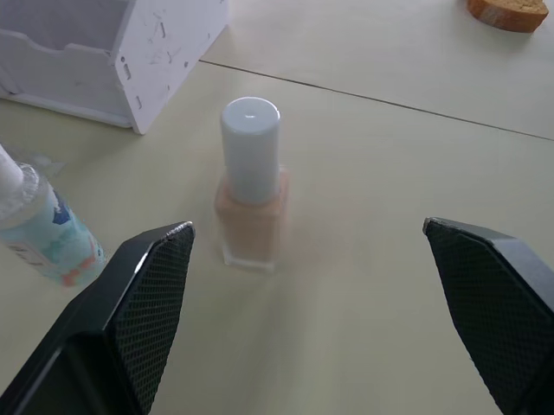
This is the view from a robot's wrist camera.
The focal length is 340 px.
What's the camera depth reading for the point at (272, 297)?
~0.208 metres

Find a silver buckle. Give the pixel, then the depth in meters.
This photo doesn't show any silver buckle.

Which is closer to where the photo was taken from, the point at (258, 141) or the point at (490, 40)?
The point at (258, 141)

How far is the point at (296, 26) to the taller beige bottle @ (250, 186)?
~0.324 metres

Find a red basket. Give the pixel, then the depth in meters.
I can't find the red basket in this picture.

